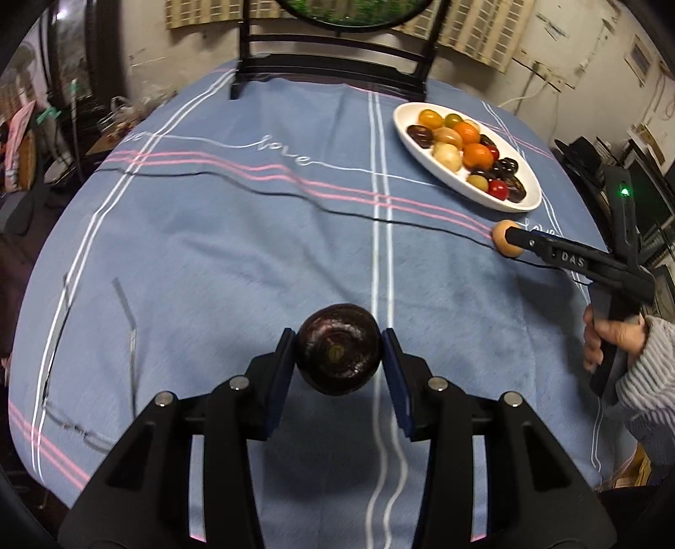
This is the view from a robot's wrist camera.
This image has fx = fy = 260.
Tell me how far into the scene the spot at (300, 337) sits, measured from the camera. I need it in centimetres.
11.3 cm
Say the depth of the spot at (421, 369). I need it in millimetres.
87 mm
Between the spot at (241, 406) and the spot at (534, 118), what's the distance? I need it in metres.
1.509 m
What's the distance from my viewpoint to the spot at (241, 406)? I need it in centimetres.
6.9 cm
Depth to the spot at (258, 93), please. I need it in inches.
14.1 in
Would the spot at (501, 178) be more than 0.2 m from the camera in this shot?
yes
